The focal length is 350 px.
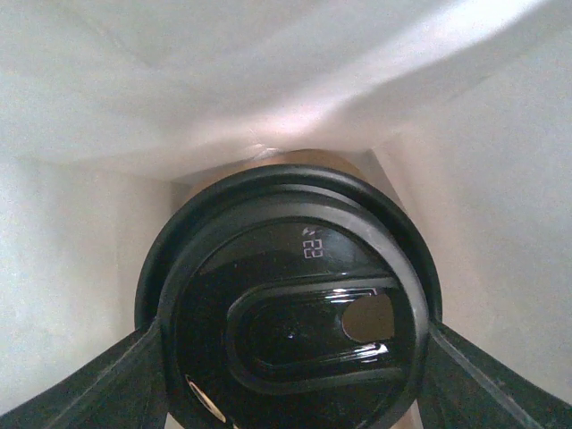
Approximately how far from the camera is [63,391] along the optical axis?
61mm

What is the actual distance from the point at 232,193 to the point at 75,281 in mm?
136

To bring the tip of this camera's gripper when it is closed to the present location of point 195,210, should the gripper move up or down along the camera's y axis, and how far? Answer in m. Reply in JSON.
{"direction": "up", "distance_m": 0.035}

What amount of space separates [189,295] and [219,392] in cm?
2.7

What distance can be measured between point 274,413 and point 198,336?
29 millimetres

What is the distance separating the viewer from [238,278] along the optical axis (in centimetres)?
9.4

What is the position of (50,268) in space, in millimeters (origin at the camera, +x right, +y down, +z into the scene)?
(-119, 27, 178)

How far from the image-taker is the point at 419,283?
0.093 m

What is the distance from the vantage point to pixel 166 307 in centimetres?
9.3

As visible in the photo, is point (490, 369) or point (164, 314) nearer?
point (490, 369)

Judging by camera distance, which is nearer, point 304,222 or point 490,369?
point 490,369

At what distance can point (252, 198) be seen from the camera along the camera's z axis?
9.4 centimetres

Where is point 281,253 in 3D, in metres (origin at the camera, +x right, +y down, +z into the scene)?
(0.000, 0.010, 0.093)

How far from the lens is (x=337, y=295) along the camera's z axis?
0.309ft

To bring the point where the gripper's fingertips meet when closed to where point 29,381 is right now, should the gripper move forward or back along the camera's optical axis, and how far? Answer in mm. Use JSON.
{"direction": "forward", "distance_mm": 69}

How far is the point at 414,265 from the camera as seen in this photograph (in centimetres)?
10.4

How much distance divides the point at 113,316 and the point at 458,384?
17.7cm

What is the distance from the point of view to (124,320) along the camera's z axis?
0.644 ft

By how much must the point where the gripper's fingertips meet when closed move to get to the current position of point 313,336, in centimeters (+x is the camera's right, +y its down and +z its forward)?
(0.6, 0.0, 0.1)

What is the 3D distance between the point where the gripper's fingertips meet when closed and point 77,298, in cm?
14.2

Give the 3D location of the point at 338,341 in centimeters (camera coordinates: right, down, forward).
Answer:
(1.5, 3.5, 9.6)

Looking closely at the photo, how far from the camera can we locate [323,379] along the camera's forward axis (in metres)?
0.094

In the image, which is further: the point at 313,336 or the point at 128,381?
the point at 313,336

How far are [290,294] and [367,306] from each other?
21mm

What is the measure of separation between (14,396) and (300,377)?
15.0 centimetres
